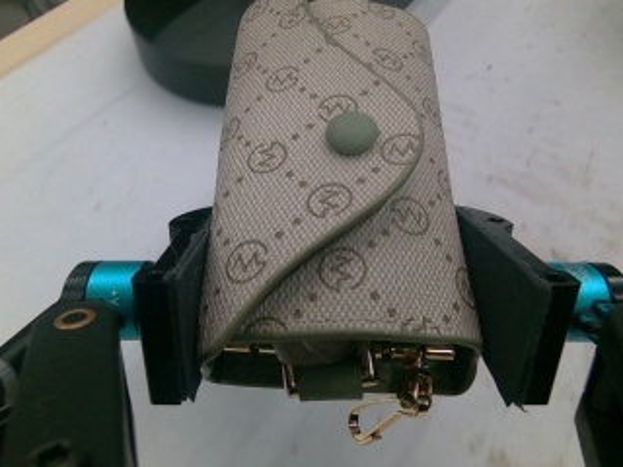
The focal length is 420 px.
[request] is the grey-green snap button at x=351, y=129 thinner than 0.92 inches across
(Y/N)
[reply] Y
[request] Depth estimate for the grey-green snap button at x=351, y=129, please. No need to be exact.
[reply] about 3 inches
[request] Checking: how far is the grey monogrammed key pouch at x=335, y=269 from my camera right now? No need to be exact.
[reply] about 3 inches
